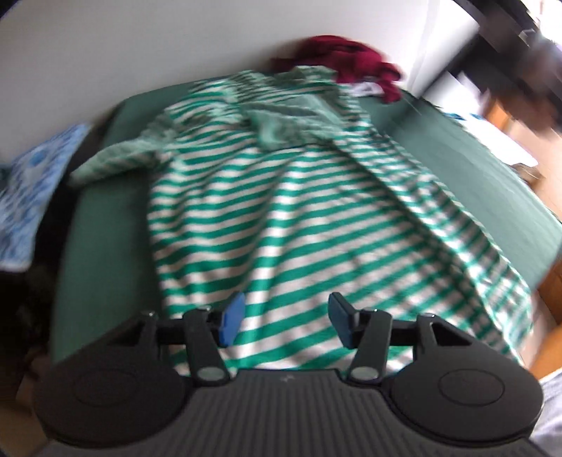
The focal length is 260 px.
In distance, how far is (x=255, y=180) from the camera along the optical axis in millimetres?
332

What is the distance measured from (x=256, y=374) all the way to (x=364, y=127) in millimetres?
467

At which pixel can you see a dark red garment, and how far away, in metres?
(351, 63), 0.552 metres

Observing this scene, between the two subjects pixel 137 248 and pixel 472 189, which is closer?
pixel 137 248

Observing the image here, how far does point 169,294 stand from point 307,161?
25.9 cm

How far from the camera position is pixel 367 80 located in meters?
0.565

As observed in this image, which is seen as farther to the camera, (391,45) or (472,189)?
(391,45)

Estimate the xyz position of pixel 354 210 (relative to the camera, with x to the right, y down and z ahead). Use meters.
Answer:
(0.083, -0.032, 0.309)

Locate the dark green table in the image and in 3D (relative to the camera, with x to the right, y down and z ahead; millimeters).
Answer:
(105, 217), at (-229, -24, 276)

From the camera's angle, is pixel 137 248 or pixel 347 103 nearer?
pixel 137 248

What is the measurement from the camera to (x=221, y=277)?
240mm

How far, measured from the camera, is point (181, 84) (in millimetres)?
575

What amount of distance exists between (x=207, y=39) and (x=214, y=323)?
703 mm

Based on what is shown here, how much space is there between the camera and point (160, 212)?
0.286m

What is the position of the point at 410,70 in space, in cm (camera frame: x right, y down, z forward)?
(48.0, -64.1, 78.0)

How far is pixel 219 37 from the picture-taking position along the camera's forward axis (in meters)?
0.519

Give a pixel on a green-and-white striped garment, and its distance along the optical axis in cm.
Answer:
(288,210), 30.1 cm

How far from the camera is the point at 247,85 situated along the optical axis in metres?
0.489

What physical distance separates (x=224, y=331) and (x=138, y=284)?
17.7cm

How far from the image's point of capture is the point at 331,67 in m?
0.550
